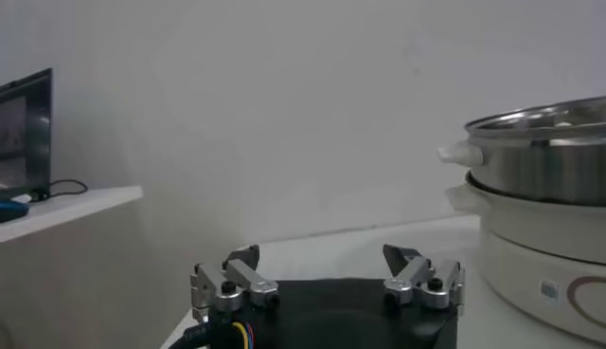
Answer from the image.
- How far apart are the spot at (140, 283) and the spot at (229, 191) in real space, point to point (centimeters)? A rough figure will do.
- 38 centimeters
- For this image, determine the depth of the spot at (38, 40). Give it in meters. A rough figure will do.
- 0.71 meters
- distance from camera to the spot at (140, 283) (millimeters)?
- 830 millimeters
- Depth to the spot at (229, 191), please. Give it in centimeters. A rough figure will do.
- 74 centimeters
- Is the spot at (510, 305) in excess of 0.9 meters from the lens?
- no
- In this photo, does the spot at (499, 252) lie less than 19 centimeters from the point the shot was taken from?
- no
